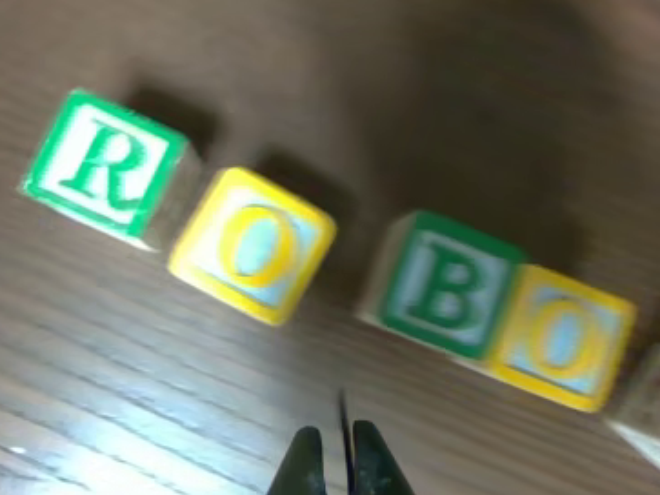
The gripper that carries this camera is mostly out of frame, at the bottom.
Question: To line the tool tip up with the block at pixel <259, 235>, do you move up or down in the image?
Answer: up

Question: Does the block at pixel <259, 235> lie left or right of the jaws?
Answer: left

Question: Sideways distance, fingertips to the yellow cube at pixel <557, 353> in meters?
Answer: 0.057 m right

